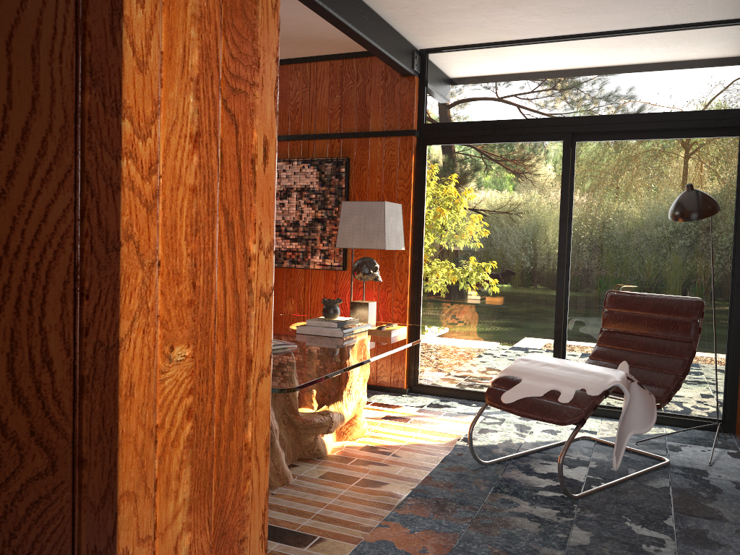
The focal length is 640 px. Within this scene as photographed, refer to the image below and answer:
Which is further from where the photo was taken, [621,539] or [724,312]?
[724,312]

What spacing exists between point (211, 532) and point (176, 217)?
454 mm

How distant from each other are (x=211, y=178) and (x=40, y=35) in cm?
29

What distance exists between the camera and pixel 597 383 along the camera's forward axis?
298cm

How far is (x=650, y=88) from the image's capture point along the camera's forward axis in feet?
13.7

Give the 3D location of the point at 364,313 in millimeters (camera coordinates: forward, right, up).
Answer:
(3785, -32, -211)

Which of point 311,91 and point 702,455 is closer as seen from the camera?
point 702,455

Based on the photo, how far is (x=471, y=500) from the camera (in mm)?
2844

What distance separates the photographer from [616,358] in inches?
147

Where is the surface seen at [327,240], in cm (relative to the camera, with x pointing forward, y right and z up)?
(497, -33, 29)

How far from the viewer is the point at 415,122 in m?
4.76

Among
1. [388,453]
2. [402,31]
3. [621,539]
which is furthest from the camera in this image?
[402,31]

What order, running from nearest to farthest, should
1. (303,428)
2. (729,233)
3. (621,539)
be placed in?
(621,539) → (303,428) → (729,233)

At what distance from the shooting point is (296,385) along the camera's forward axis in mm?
2170

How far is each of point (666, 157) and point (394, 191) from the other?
1.86 m

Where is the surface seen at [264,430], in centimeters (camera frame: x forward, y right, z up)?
(104, -17, -25)

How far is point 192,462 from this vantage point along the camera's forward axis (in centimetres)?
87

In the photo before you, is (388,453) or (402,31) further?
(402,31)

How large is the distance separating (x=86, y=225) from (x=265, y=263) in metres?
0.36

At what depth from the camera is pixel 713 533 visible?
2.58 meters

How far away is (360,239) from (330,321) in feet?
1.85

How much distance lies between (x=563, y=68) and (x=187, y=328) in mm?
4140

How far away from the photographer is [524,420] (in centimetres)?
419
